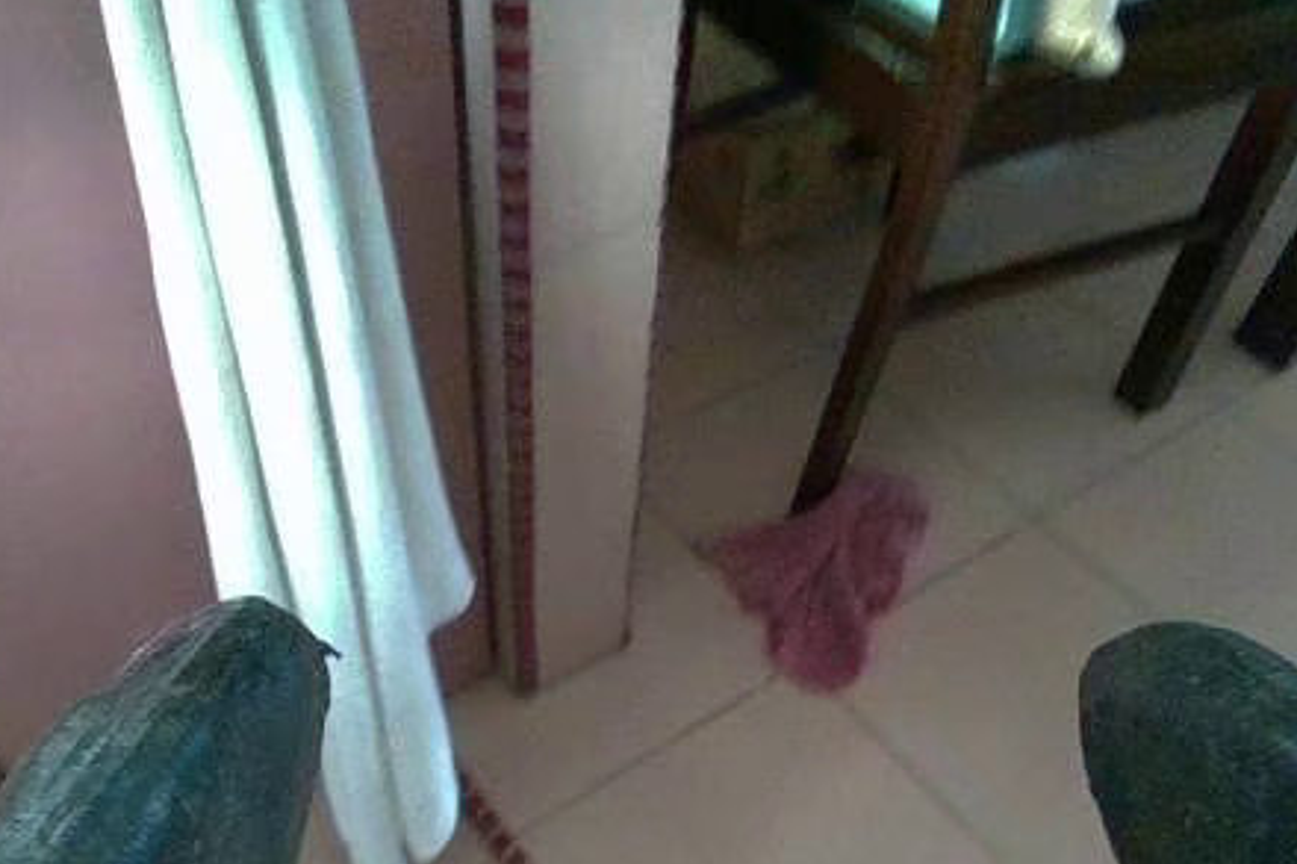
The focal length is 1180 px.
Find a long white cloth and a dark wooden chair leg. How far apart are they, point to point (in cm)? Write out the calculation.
Long white cloth: pixel (284, 396), depth ≈ 48.8 cm
Dark wooden chair leg: pixel (906, 222), depth ≈ 84.5 cm
Offset in the image plane ≈ 40.1 cm
Depth offset = 84.5 − 48.8 = 35.7 cm
Straight-line distance = √(offset in the image plane² + depth offset²) = √(40.1² + 35.7²) = 53.7 cm
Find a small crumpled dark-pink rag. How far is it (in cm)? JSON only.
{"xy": [826, 567], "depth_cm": 110.4}
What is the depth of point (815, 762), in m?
0.985
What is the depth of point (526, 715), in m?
1.008
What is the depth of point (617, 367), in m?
0.780
